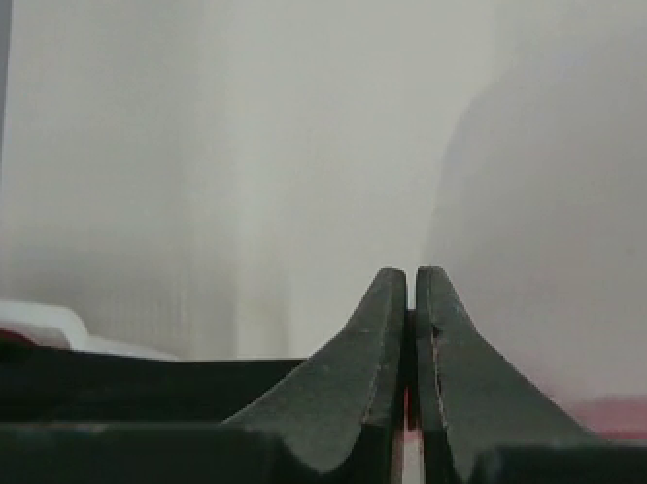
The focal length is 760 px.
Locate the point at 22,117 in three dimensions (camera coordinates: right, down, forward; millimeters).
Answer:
(-270, -114, 723)

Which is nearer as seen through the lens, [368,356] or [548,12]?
[368,356]

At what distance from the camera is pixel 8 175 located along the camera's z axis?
73.0 cm

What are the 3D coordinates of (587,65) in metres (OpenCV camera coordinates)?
(0.130, -0.087, 0.357)

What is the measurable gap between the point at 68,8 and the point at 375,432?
2.253ft

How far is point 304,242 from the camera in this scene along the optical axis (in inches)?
18.84

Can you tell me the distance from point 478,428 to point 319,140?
16.05 inches

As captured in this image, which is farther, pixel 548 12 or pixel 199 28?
pixel 199 28

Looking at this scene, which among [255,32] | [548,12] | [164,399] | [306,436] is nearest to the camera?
[306,436]

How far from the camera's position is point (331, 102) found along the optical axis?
1.544 ft

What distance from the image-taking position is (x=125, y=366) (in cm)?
20.3

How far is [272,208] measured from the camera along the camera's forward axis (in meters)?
0.50

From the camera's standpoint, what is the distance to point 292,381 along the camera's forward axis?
0.09 metres

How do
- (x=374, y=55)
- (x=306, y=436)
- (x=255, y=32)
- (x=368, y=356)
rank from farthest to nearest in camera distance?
(x=255, y=32) > (x=374, y=55) > (x=368, y=356) > (x=306, y=436)

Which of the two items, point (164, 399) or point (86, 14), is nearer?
point (164, 399)

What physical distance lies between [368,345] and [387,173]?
340 millimetres

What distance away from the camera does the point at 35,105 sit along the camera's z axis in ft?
2.33

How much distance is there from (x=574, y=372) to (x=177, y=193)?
32.0 centimetres

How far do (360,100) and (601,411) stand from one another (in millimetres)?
224

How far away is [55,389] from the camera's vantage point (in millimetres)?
193

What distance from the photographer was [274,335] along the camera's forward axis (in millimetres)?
491

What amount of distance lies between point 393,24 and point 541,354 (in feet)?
0.68

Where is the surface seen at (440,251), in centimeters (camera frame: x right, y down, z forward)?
(6.4, 0.5, 41.1)
